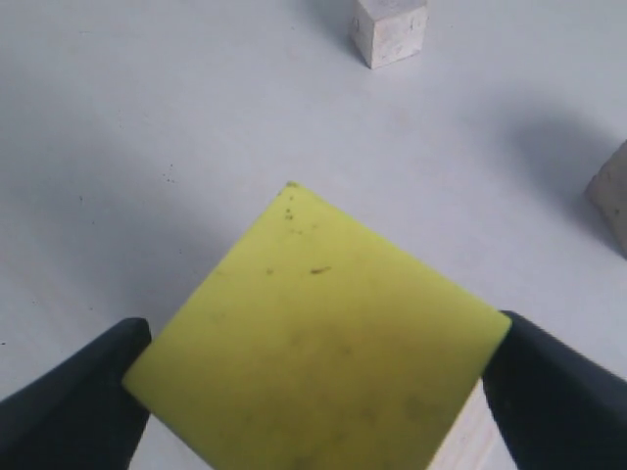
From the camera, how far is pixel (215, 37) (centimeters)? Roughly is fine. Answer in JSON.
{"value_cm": 36}

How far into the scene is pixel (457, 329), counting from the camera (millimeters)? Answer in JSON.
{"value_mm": 103}

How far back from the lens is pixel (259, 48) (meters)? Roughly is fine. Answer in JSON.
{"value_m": 0.36}

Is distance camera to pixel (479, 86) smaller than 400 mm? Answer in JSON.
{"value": true}

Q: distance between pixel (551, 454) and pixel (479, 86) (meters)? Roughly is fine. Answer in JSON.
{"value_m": 0.28}

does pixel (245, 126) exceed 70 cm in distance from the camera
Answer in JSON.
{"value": false}

